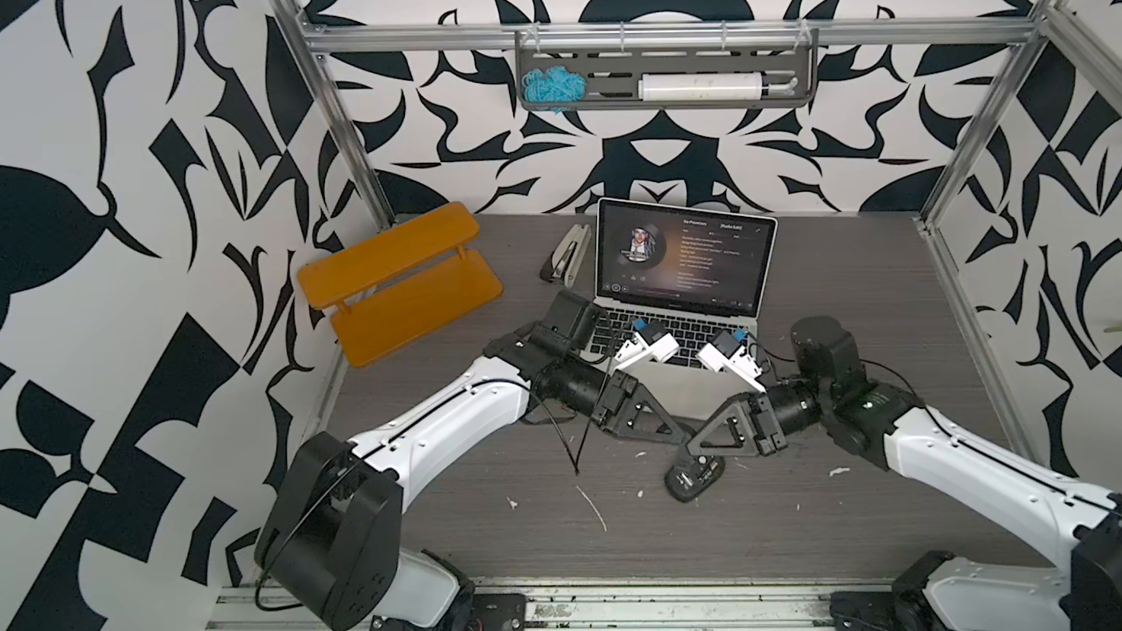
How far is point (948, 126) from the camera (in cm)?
109.7
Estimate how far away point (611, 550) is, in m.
0.82
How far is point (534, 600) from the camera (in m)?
0.78
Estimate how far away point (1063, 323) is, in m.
0.91
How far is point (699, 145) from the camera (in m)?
1.14
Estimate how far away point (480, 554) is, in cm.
81.0
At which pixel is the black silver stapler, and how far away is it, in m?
(566, 262), 1.103 m
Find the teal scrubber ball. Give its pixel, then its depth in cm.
(558, 86), 92.0 cm
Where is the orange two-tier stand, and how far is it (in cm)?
(389, 285), 109.1 cm
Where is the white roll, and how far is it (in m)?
(703, 86), 0.909 m
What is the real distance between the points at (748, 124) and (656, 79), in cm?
25.9
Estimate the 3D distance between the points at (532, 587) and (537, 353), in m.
0.38
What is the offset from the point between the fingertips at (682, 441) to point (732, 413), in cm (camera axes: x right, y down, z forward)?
5.6, -3.5, -1.2
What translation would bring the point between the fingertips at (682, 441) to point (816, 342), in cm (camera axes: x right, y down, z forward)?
14.2, -12.0, -4.1
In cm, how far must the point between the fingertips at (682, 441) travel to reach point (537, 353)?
19.8
